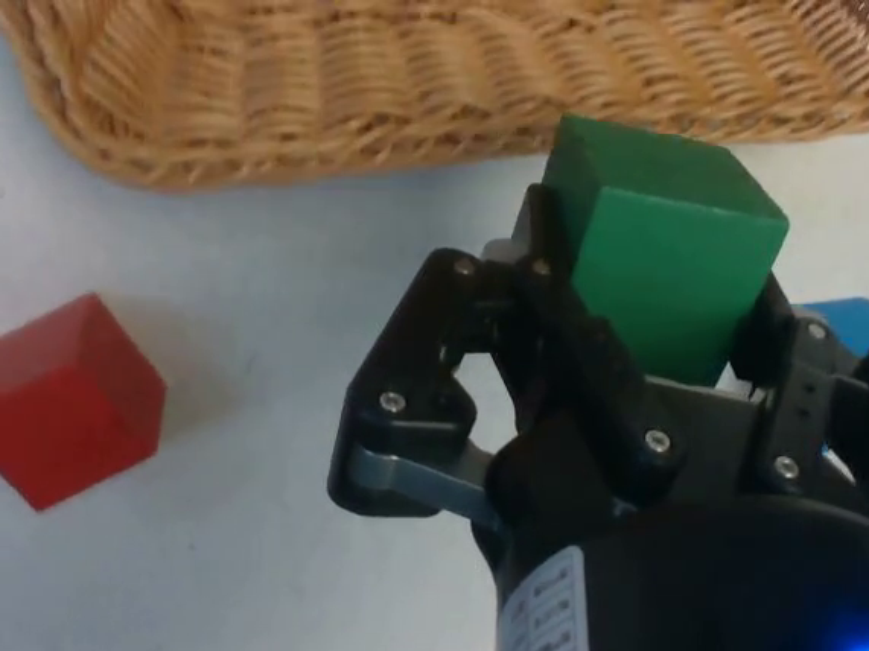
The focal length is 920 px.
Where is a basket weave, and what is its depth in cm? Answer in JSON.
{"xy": [184, 95], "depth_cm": 29.2}
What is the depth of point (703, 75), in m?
0.317
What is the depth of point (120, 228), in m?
0.346
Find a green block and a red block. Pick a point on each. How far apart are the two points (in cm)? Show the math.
Green block: pixel (674, 231), depth ≈ 19.5 cm
Red block: pixel (82, 396), depth ≈ 32.3 cm
Difference in the image plane ≈ 18.4 cm
Depth difference = 32.3 - 19.5 = 12.8 cm
Distance = sqrt(difference in the image plane^2 + depth difference^2) = sqrt(18.4^2 + 12.8^2) = 22.4 cm
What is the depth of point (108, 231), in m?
0.345
